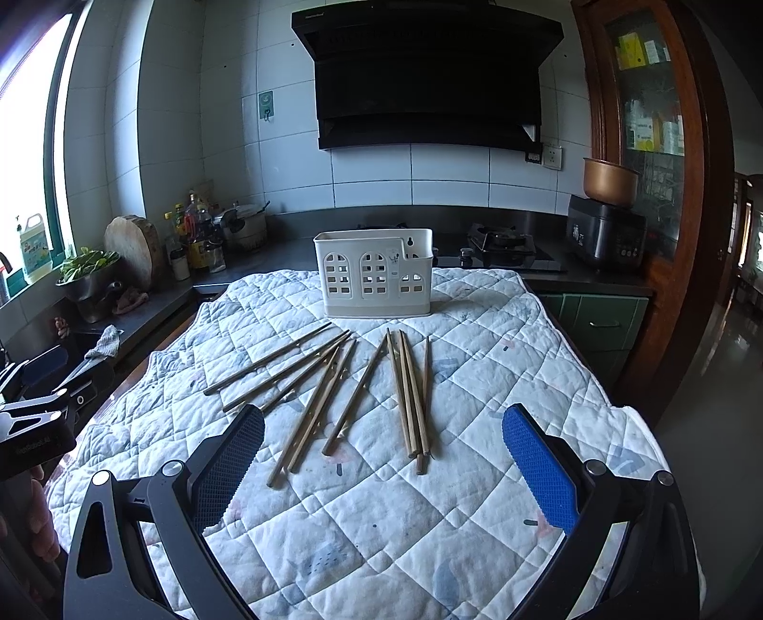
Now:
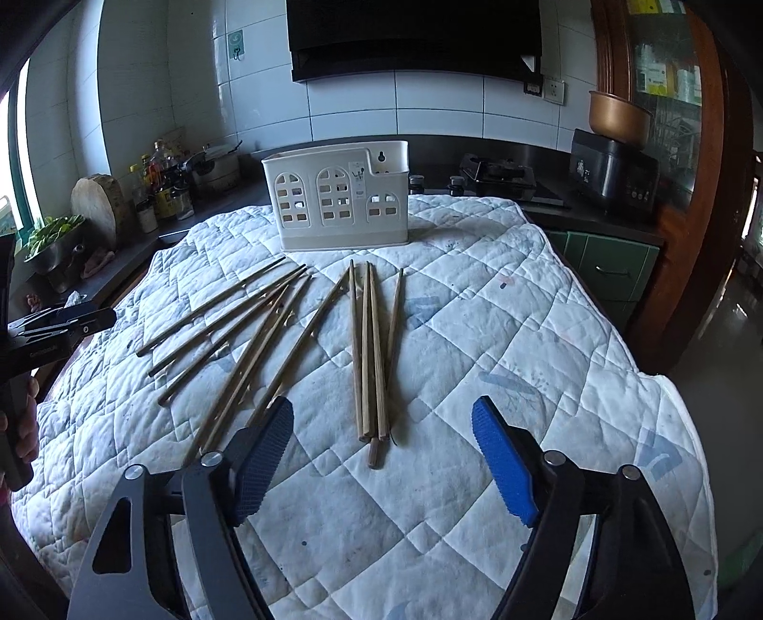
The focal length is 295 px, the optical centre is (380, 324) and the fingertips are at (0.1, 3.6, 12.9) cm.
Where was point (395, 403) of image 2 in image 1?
[431, 432]
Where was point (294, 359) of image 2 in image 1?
[354, 404]
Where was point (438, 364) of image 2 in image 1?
[459, 407]
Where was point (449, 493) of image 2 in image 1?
[472, 488]
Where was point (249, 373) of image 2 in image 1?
[319, 413]
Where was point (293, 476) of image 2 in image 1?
[362, 482]
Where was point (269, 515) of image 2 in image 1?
[346, 509]
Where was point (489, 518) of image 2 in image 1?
[500, 503]
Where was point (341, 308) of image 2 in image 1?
[384, 366]
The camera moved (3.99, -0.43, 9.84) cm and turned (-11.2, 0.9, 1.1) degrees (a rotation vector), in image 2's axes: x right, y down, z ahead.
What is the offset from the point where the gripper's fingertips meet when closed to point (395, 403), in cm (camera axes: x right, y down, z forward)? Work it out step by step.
In image 1: (431, 432)
Lens distortion: too large to triangulate
Estimated depth: about 21.4 cm
Right of the camera = (x - centre x) * depth / focal length = (395 - 380) * 21.4 / 295 = 1.1 cm
Down from the camera = (y - centre y) * depth / focal length = (403 - 324) * 21.4 / 295 = 5.7 cm
From the fingertips = (right, down, depth) - fingertips = (1.1, 5.7, 21.4) - (0.1, 3.6, 12.9) = (1.0, 2.1, 8.5) cm
Between the fingers? no
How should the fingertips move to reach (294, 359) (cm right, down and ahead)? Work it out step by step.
In image 1: (354, 404)
Lens distortion: small
Without the rotation = (354, 404) rotated by (11.2, -0.9, -1.1) degrees = (351, 345)
Shift in x = 351 - 294 = 57 px
Pixels from centre = 351 - 380 = -29 px
Depth = (focal length * move right - pixels from centre * move ahead) / shift = (295 * 3.99 - (-29) * 9.84) / 57 = (1177.05 - (-285.36)) / 57 = 1462.41 / 57 = 25.7 cm
Right of the camera: about -7.7 cm
Down from the camera: about 3.1 cm
From the fingertips = (right, down, depth) - fingertips = (-7.7, 3.1, 25.7) - (0.1, 3.6, 12.9) = (-7.8, -0.5, 12.8) cm
Between the fingers? no
